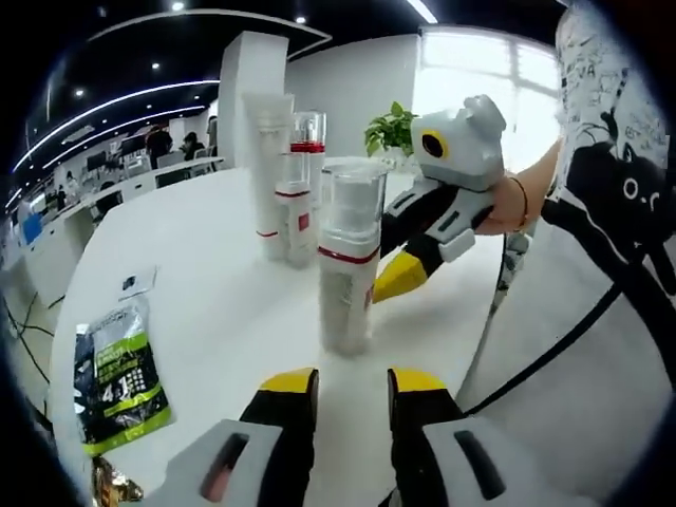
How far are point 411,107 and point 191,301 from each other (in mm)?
2671

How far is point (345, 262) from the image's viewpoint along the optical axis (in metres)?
0.113

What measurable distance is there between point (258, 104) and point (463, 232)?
0.704ft

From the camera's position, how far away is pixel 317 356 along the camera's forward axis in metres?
0.148

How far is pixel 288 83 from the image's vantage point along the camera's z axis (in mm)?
2630

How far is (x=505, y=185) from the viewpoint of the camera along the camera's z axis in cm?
16.1

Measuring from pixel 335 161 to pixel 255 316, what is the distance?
109.2 cm

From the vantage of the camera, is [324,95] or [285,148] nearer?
[285,148]

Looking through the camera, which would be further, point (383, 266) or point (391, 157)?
point (391, 157)

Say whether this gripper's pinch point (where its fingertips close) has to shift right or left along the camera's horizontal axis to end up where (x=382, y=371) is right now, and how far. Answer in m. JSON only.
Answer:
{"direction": "right", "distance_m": 0.026}

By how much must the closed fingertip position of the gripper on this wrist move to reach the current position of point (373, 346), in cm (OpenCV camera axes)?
(2.1, 0.9, 3.5)

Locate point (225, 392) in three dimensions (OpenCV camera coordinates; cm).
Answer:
(-7.9, 8.0, 11.1)

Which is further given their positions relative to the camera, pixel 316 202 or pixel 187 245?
pixel 187 245

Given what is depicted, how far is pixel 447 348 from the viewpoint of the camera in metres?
0.160

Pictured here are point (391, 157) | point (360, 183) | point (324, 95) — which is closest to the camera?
point (360, 183)

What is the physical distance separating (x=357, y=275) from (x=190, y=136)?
363.7 centimetres

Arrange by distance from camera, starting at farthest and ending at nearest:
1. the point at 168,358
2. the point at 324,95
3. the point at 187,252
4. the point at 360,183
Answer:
the point at 324,95 > the point at 187,252 > the point at 168,358 > the point at 360,183

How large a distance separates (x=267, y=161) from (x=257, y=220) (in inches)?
2.62

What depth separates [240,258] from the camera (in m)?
0.246

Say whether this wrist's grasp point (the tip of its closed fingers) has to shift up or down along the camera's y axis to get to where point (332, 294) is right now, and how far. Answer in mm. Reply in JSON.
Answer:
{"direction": "up", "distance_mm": 35}

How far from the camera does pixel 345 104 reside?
2.340 meters

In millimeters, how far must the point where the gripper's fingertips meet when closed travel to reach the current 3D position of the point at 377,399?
39

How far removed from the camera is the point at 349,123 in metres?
2.444

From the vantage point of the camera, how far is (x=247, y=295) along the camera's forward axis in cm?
19.4

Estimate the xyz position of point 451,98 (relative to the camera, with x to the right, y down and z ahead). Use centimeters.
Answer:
(109.5, -179.1, 167.5)

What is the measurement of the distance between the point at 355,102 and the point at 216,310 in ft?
9.788

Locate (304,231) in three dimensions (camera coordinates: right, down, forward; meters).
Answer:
(-0.044, -0.036, 0.222)
